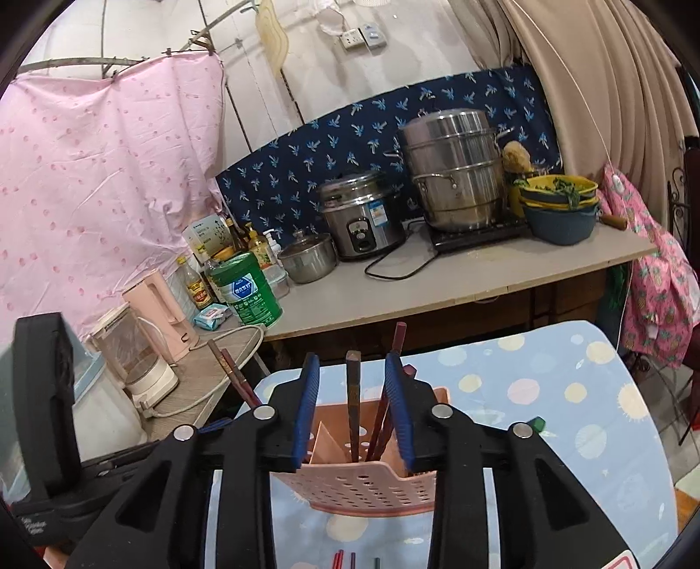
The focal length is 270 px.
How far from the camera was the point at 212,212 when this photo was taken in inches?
43.22

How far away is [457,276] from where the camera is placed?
581 mm

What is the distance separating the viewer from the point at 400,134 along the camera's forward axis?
2.112ft

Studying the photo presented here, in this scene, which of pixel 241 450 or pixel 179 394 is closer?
pixel 241 450

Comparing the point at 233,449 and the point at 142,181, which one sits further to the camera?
the point at 142,181

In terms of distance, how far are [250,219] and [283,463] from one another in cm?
125.4

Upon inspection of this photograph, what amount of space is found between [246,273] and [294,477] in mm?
508

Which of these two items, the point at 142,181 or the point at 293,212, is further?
the point at 293,212

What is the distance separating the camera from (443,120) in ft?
1.723

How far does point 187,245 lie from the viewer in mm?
951

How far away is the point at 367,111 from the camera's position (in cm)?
83.8

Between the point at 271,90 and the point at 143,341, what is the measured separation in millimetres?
1117

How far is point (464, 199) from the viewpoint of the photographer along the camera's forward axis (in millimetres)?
612

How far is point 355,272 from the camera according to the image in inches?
31.53

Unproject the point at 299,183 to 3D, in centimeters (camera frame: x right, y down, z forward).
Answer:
(-21.7, -45.5, 103.9)

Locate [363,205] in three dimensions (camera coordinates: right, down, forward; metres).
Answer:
(0.034, -0.258, 0.766)

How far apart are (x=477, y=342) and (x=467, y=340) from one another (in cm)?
25.5
